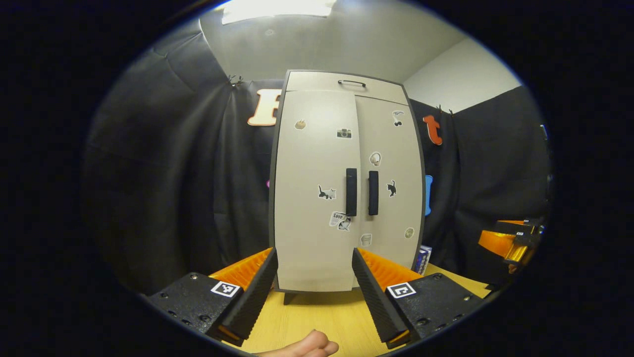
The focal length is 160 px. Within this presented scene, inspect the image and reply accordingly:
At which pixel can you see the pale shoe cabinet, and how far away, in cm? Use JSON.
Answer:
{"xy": [317, 148], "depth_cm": 42.0}

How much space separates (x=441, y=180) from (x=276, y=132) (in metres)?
0.870

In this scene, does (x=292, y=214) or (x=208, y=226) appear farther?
(x=208, y=226)

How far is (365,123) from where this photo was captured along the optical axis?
1.537 feet

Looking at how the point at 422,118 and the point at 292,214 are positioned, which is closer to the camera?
the point at 292,214

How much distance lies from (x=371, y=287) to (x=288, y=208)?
0.337m

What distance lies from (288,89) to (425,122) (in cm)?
80.9

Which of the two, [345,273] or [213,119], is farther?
[213,119]

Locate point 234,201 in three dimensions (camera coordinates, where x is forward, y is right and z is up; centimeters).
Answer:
(70.7, -41.0, -12.2)

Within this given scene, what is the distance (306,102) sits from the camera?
443 mm

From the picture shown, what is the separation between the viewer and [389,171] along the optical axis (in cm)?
44.3

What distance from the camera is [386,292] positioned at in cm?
6.3

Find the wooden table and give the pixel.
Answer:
(317,317)

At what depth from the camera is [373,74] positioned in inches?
58.41

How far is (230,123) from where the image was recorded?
730 millimetres

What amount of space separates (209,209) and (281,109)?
57.3cm

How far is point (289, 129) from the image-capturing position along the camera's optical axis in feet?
1.394

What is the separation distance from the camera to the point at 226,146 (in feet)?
2.330

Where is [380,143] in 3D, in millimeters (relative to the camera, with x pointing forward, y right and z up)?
(457, 202, 132)
